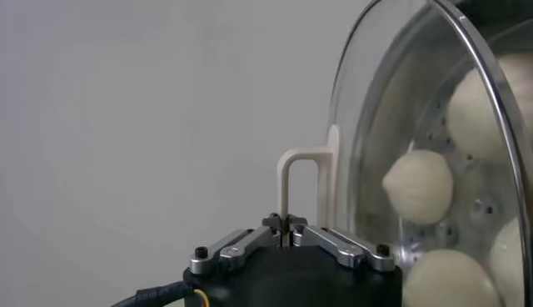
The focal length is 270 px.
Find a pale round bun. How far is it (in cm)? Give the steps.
Location: (417, 183)
Edges: (405, 154), (437, 221)
Size in the image = √((437 − 405)² + (221 − 154)²) = 74 px
Actual size ≈ 7.3 cm
Depth = focal length × actual size ÷ size in the image = 270 × 7.3 ÷ 74 = 26.6 cm
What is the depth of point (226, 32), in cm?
48.8
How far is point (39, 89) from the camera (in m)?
0.514
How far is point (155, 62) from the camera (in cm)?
50.1
